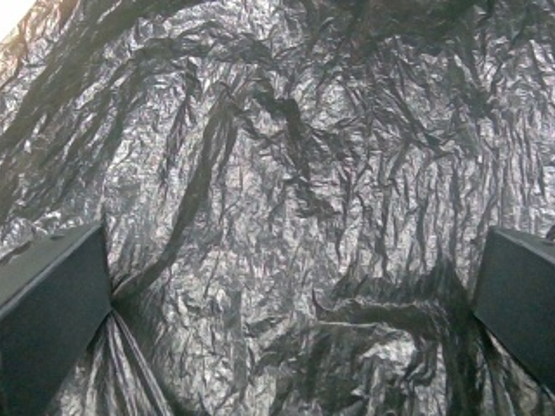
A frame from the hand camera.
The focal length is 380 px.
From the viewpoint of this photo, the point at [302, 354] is 10.1 centimeters away.
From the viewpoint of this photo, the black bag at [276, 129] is 13.2 centimeters away.
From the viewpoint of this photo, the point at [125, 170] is 12.1 centimeters away.
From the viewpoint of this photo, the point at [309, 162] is 12.7 centimeters away.
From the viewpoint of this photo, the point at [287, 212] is 11.9 centimeters away.
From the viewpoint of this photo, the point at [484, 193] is 12.2 centimeters away.
